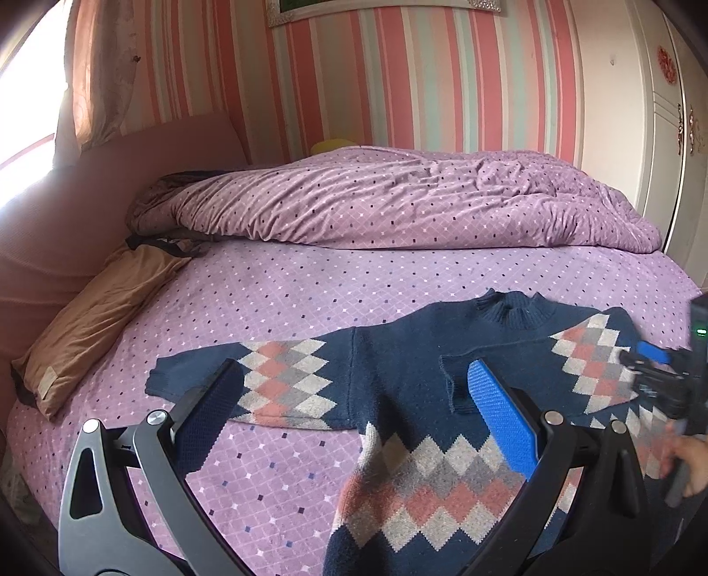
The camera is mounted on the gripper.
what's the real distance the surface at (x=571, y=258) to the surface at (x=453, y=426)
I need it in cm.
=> About 61.0cm.
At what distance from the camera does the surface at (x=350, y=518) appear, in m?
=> About 0.207m.
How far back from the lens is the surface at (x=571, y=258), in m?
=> About 0.585m.
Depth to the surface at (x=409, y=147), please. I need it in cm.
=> About 143.0cm.
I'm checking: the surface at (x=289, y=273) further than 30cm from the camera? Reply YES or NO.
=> YES.
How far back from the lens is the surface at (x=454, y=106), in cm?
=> About 122.6cm.
